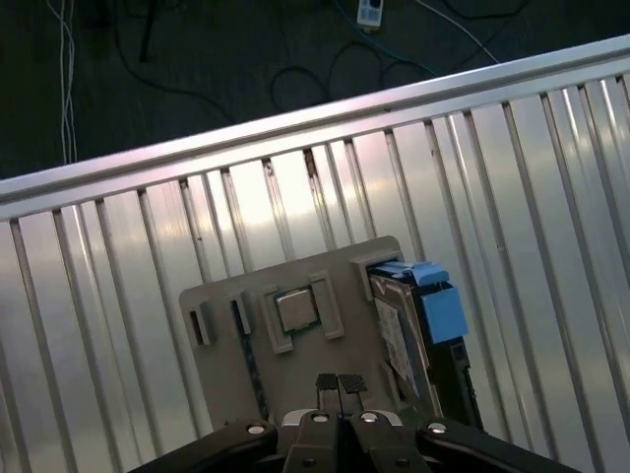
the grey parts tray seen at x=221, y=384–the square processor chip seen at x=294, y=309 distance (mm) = 96
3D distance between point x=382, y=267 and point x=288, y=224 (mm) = 105
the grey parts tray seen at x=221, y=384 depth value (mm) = 352
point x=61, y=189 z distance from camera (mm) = 367
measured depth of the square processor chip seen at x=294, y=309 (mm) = 347
